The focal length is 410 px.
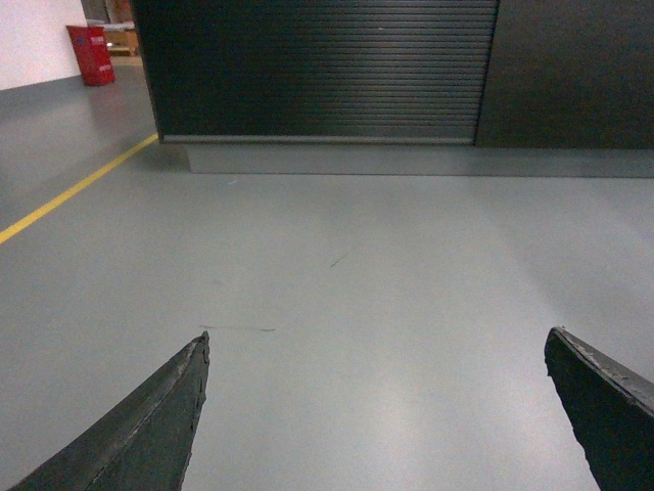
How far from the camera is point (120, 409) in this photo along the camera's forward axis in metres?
0.074

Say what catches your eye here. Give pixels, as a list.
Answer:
- plain dark panel [572, 72]

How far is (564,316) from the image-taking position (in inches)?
40.24

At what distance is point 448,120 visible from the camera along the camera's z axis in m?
1.629

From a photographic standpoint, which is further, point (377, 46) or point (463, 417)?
point (377, 46)

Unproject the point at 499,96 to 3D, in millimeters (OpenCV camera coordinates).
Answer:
(630, -606, 1577)

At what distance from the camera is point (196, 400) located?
0.092 meters

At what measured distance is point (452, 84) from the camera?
1.565 metres

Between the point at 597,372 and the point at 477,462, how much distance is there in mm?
720

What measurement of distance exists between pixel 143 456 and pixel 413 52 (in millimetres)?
1676

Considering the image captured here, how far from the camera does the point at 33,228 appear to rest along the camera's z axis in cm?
139.6

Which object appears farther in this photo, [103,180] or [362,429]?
[103,180]

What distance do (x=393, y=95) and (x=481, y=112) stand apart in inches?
13.84

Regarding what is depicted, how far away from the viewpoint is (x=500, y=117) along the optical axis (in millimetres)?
1614

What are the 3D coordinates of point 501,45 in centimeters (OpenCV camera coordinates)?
(60.4, -76.0, 149.1)

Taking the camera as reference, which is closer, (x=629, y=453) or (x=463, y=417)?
(x=629, y=453)

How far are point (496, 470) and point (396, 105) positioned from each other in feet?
4.347

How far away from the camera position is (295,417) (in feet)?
2.518
